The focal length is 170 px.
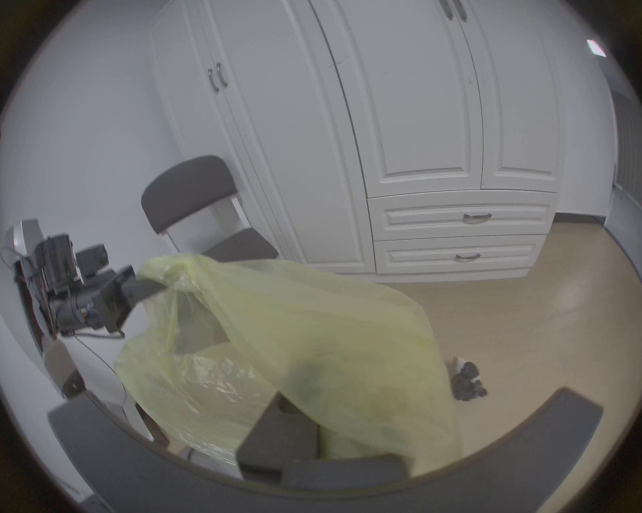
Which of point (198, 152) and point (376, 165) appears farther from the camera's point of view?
point (198, 152)

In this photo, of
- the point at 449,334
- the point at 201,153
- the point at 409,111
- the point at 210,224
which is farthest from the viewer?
the point at 210,224

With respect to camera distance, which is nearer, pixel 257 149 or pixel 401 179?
pixel 401 179

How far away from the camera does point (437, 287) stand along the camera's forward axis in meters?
0.71

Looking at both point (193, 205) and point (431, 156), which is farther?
point (193, 205)

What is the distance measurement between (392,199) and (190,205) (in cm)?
76.1

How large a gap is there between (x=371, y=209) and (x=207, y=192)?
0.64 m

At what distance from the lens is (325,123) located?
17.87 inches

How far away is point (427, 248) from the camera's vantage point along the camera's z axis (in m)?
0.63

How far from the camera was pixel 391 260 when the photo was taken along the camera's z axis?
718mm

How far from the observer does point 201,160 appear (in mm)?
544

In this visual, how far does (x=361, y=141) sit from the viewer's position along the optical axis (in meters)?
0.46

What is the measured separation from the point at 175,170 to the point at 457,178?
3.301 feet

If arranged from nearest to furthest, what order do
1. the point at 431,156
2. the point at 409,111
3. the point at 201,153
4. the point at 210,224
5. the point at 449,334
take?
the point at 409,111
the point at 431,156
the point at 449,334
the point at 201,153
the point at 210,224

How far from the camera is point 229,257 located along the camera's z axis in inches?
20.76

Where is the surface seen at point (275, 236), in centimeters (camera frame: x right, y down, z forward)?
(-21.6, -10.0, 81.9)

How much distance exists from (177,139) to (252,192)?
512 mm

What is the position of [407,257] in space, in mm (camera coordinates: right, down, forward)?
(364, 1, 681)

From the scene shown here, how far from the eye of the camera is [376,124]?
417mm

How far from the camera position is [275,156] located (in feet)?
1.84

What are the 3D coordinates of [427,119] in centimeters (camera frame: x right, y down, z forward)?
(30.2, -39.1, 36.2)

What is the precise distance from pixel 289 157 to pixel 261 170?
0.13 metres

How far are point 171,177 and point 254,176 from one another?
336 mm
